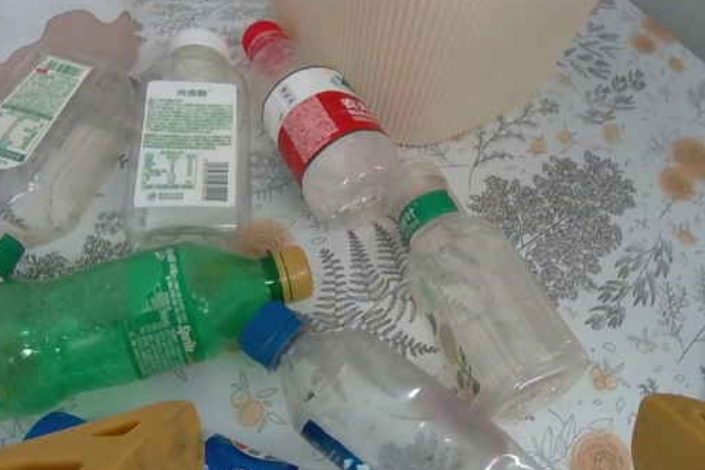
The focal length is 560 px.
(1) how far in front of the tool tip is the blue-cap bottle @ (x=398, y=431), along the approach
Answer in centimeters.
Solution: About 11.6 centimeters, forward only.
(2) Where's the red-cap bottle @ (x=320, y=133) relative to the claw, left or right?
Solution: My answer: left.
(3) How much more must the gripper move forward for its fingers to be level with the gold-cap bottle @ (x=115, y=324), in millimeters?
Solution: Estimated 130 millimeters.
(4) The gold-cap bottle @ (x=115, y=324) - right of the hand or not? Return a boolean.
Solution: false
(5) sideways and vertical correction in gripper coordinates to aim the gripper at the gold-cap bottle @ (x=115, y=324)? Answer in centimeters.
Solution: You'd move 13.2 centimeters to the left and 7.6 centimeters down.
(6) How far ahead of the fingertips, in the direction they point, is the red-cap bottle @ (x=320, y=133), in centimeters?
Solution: Around 23.5 centimeters to go.
